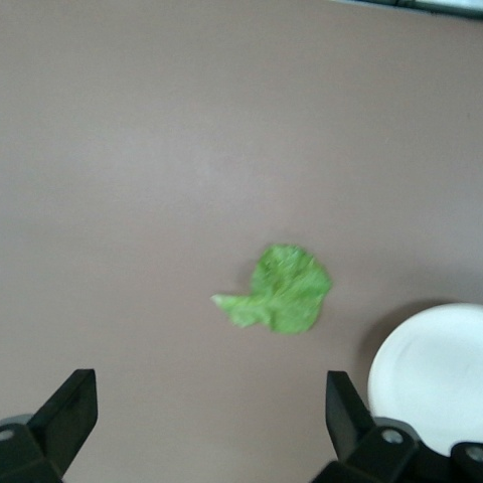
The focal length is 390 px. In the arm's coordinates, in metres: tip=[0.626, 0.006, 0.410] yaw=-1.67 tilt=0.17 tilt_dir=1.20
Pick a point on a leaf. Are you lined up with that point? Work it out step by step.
Leaf: at (289, 282)
Spot straight below the gripper: (276, 276)
Gap right in the image ~ 0.018 m
Gap up in the image ~ -0.008 m
Image right, in the arm's axes = (cos(yaw), sin(yaw)) = (cos(-1.67), sin(-1.67)) = (-0.099, -0.995)
Image up, in the arm's axes = (-sin(yaw), cos(yaw)) = (0.995, -0.099)
Move = gap right * image right + gap up * image up = 0.018 * (-0.099, -0.995) + (-0.008) * (0.995, -0.099) = (-0.010, -0.017) m
Target = tip + move = (0.626, 0.006) + (-0.010, -0.017) = (0.616, -0.011) m
Distance to move = sqrt((-0.010)**2 + (-0.017)**2) = 0.01972 m
Lined up (within 0.02 m)? 0.01972 < 0.02, so yes
